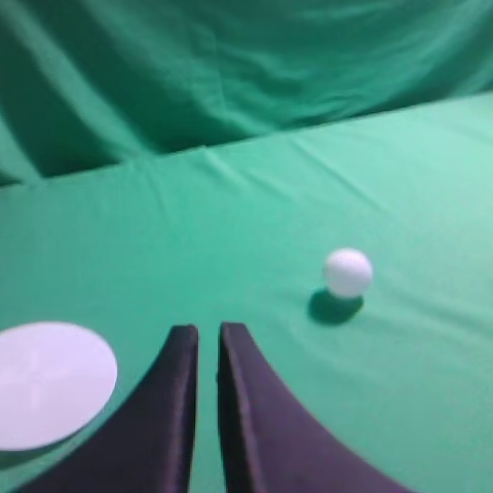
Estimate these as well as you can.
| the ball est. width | 0.038 metres |
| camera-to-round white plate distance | 0.368 metres |
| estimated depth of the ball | 0.405 metres |
